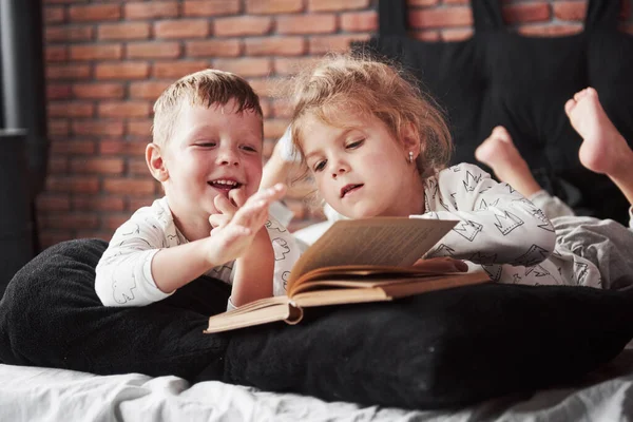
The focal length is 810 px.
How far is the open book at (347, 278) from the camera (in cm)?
106.2
